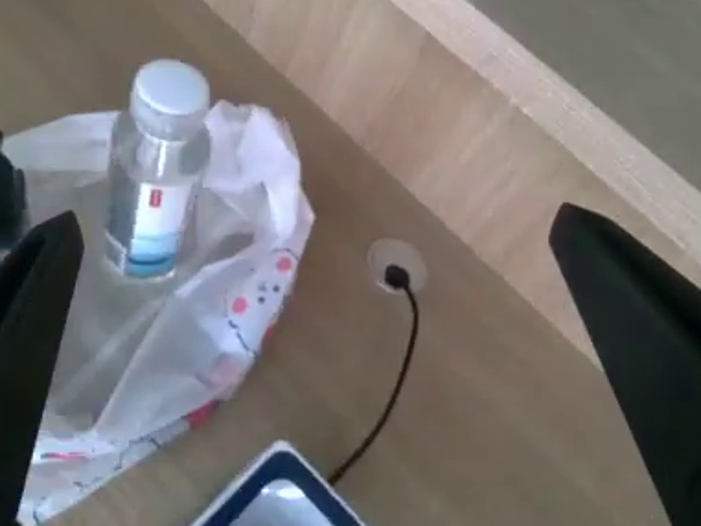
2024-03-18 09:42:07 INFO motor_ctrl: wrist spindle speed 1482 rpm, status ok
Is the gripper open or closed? The gripper is open.
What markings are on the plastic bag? It has red or pink spots, along with some dark lines and small dark dots.
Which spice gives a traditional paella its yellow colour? Saffron
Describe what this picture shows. Two black gripper fingers frame a wooden surface with a clear bottle standing in a white plastic bag, a black cable coming out of a round fitting, and part of a white and dark blue object at the bottom edge.
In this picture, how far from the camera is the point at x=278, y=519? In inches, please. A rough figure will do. 15
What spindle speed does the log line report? The log line reports a spindle speed of 1482 rpm.
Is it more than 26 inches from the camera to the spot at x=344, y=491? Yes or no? no
